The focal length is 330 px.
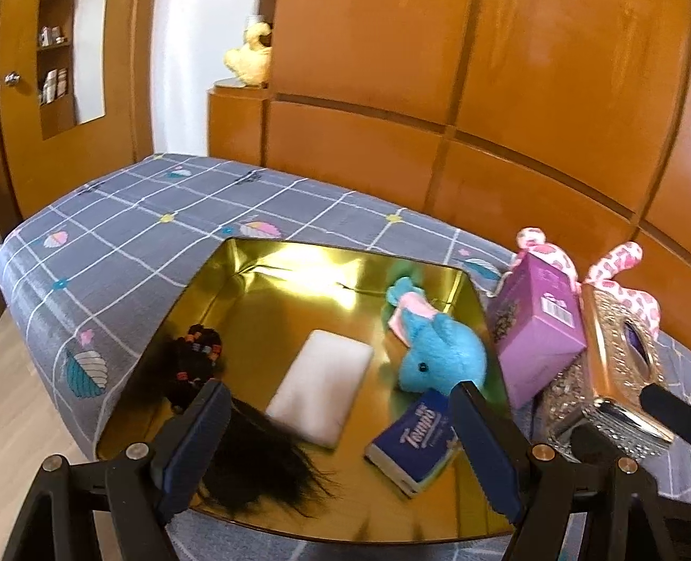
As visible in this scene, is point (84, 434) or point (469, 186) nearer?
point (84, 434)

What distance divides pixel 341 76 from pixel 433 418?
0.585m

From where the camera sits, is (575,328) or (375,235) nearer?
(575,328)

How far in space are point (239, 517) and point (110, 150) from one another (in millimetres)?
1908

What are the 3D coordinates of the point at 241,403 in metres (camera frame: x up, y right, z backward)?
(-0.093, -0.079, -0.227)

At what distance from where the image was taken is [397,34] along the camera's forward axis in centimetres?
44.5

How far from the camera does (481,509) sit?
0.187m

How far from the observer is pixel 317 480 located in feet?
0.670

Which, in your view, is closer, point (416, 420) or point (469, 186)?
point (416, 420)

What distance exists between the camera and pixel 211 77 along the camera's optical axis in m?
1.232

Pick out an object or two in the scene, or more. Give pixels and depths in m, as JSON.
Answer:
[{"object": "gold tray", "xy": [257, 264], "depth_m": 0.379}]

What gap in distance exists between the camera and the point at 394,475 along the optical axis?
19.7 cm

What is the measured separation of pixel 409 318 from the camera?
0.281 metres

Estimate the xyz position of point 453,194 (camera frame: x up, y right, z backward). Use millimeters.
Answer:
(158, 197, -562)

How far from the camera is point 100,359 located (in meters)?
0.250

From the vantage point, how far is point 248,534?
163mm

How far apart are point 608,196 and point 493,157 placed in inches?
8.77

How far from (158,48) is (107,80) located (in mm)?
328
